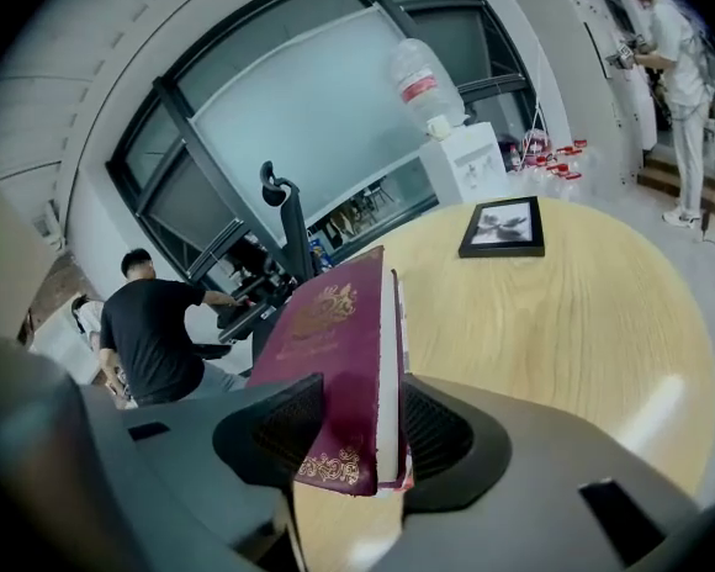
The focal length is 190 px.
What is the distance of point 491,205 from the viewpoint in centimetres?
27.2

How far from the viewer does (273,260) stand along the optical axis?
4.842ft

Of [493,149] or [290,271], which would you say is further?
[290,271]

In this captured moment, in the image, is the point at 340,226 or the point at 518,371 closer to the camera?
the point at 518,371

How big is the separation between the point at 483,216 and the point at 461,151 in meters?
0.62

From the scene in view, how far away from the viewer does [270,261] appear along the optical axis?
148.1 centimetres

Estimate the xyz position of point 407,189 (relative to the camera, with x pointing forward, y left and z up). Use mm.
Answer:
(1481, -429, 845)

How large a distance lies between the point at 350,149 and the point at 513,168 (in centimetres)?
121.3

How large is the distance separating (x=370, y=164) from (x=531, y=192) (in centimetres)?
112.9

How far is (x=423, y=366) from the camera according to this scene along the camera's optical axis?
0.533 feet

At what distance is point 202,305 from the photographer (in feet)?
4.83

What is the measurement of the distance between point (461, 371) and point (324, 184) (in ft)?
4.55

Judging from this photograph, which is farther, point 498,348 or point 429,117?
point 429,117

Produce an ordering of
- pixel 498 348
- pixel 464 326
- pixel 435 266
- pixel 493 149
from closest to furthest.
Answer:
pixel 498 348, pixel 464 326, pixel 435 266, pixel 493 149

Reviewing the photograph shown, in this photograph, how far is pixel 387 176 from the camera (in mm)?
1415

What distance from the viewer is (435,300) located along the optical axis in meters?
0.21

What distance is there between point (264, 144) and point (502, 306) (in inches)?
60.84

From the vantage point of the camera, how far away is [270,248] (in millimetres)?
1293

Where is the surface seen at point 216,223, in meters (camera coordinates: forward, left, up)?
(1.371, 1.227, 0.532)

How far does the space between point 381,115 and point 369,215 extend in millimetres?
773

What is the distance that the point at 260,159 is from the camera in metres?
1.09

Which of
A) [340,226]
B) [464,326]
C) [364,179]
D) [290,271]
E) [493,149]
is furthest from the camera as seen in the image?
[340,226]

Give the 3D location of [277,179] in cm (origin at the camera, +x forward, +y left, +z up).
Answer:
(75.8, 36.9, 48.7)
